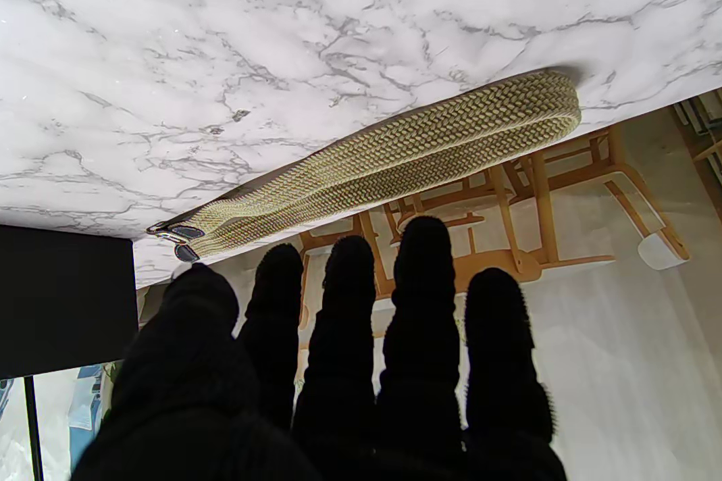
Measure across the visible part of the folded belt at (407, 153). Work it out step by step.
True span ≈ 43.6 cm
Edges: (159, 238), (577, 96)
Span in the image = √((577 − 159)² + (238 − 96)²) = 441 px
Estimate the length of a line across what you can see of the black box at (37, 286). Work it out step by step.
True span ≈ 14.3 cm
Edges: (36, 229), (39, 372)
Span in the image = √((39 − 36)² + (372 − 229)²) = 143 px
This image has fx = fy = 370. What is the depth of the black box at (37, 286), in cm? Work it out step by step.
Depth = focal length × true span / span in the image = 370 × 14.3 / 143 = 37.0 cm
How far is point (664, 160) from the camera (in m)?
0.515
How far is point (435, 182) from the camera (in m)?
0.353
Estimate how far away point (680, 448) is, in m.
0.441
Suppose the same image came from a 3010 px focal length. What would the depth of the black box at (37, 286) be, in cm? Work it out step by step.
Depth = focal length × true span / span in the image = 3010 × 14.3 / 143 = 301.0 cm
